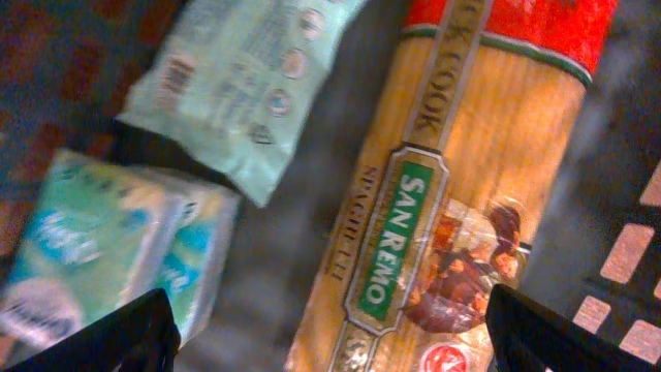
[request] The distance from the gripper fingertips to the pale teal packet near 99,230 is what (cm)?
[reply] 10.4 centimeters
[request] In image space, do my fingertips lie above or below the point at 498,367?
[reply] above
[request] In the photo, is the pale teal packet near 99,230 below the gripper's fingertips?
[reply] no
